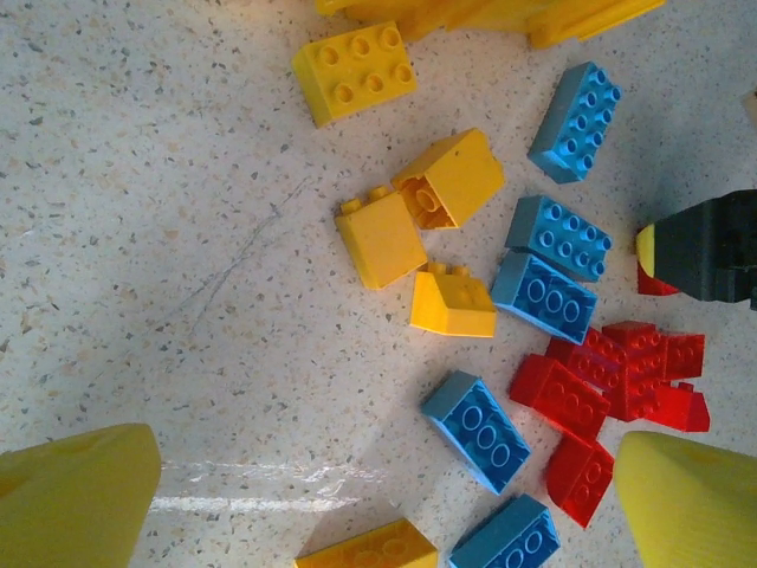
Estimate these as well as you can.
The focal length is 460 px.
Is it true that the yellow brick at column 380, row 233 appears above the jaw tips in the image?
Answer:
yes
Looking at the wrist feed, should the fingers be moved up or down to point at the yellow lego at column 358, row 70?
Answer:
up
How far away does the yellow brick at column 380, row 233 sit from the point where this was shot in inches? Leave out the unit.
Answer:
8.5
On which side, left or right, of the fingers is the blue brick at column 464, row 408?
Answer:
right
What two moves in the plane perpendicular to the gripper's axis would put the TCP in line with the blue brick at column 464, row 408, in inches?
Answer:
right 1.6, then down 3.7
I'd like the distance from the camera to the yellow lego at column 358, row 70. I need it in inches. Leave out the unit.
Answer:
7.9
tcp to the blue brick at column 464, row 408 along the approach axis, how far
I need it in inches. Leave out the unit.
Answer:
4.6
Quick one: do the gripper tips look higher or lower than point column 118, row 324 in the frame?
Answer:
lower
